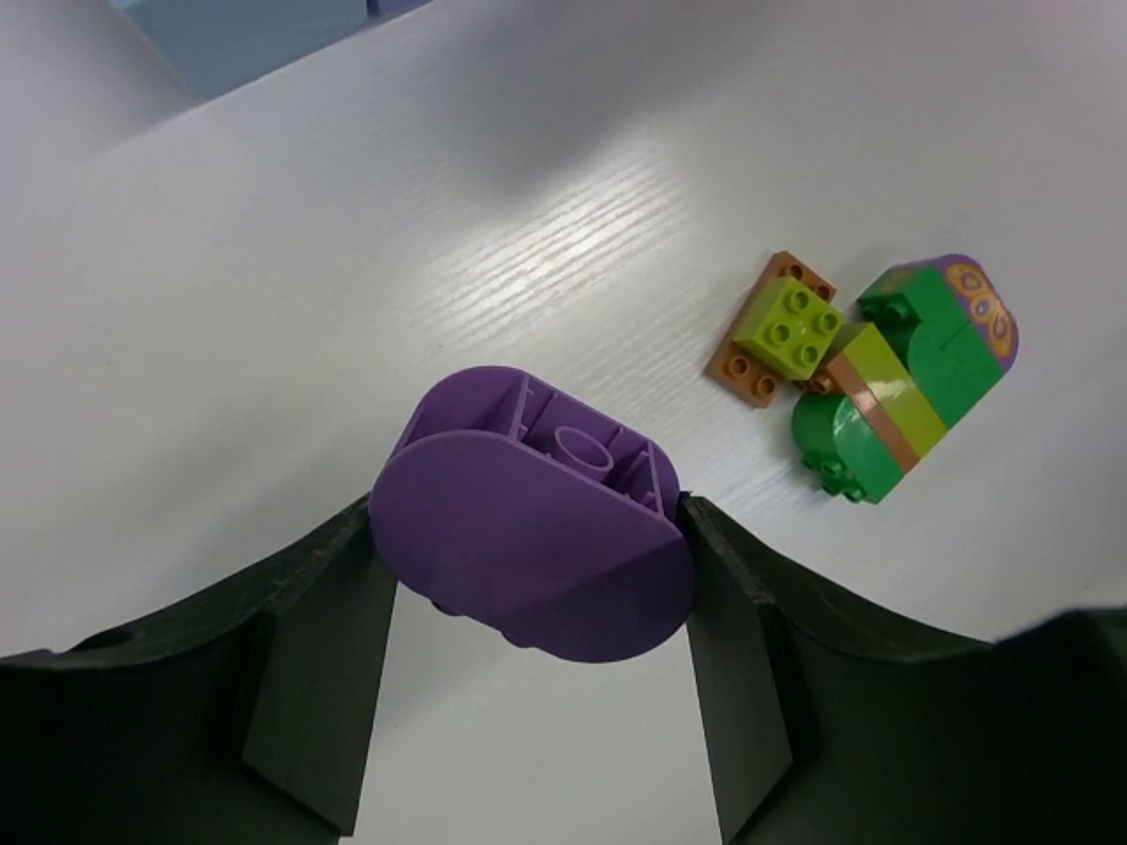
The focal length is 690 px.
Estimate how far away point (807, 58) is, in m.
0.304
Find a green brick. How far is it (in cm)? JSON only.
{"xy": [863, 342], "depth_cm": 28.9}
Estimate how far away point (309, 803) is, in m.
0.095
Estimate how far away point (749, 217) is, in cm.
30.4
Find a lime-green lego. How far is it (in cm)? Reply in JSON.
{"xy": [788, 330], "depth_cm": 28.0}
